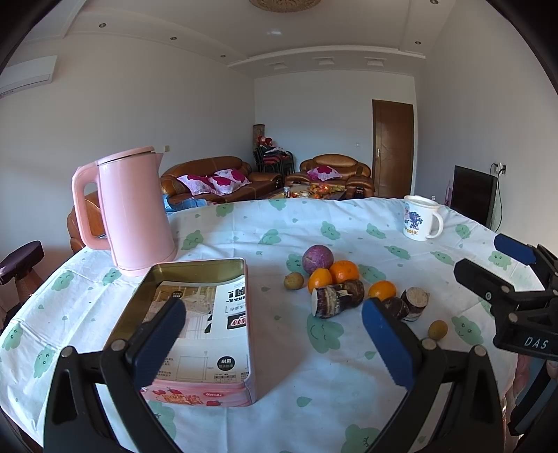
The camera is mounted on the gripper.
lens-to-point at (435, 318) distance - 0.2 m
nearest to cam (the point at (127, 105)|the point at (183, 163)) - the point at (127, 105)
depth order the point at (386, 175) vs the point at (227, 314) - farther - the point at (386, 175)
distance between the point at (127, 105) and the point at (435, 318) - 3.0 m
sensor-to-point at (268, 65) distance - 3.2 m
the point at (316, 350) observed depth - 0.2 m
